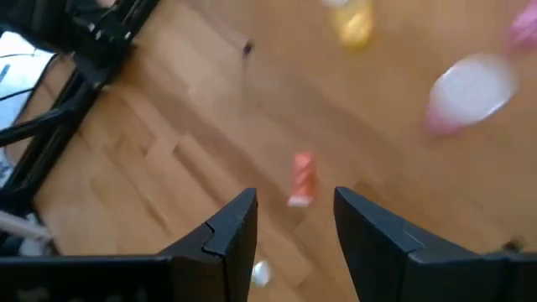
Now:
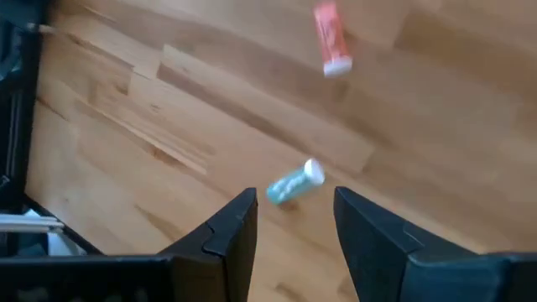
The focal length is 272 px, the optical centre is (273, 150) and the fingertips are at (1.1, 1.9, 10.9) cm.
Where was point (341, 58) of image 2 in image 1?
[303, 195]
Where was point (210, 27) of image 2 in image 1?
[222, 134]
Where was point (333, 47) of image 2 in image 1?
[300, 185]
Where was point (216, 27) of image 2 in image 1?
[226, 135]
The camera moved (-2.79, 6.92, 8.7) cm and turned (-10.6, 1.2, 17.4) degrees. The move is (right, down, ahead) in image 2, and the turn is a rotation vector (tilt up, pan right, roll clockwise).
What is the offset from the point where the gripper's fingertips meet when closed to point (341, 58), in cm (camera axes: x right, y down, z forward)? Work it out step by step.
Match in image 1: (303, 195)
Lens distortion: small
With the camera's turn undone = (303, 195) rotated by (10.6, -1.2, -17.4) degrees = (301, 135)
Shift in y = 135 − 58 = 77 px
Pixels from centre = 135 − 150 = -15 px
Depth = (focal length × move down − pixels from centre × move ahead) ÷ shift = (272 × 6.92 − (-15) × 8.7) ÷ 77 = (1882.24 − (-130.5)) ÷ 77 = 2012.74 ÷ 77 = 26.1 cm
Right of the camera = (x − centre x) × depth ÷ focal length = (341 − 273) × 26.1 ÷ 272 = 6.5 cm
Down from the camera = (y − centre y) × depth ÷ focal length = (58 − 150) × 26.1 ÷ 272 = -8.8 cm
Offset = (right, down, depth) − fingertips = (6.5, -8.8, 26.1) − (1.1, 1.9, 10.9) = (5.4, -10.7, 15.2) cm
Between the fingers? no
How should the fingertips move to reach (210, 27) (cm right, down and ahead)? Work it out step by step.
Match in image 1: (222, 134)
Lens distortion: small
With the camera's turn undone = (222, 134) rotated by (10.6, -1.2, -17.4) degrees = (205, 101)
Shift in y = 101 − 27 = 74 px
Pixels from centre = 101 − 150 = -49 px
Depth = (focal length × move down − pixels from centre × move ahead) ÷ shift = (272 × 6.92 − (-49) × 8.7) ÷ 74 = (1882.24 − (-426.3)) ÷ 74 = 2308.54 ÷ 74 = 31.2 cm
Right of the camera ≈ -7.4 cm
Down from the camera ≈ -14.3 cm
Offset = (right, down, depth) − fingertips = (-7.4, -14.3, 31.2) − (1.1, 1.9, 10.9) = (-8.5, -16.2, 20.3) cm
Between the fingers? no
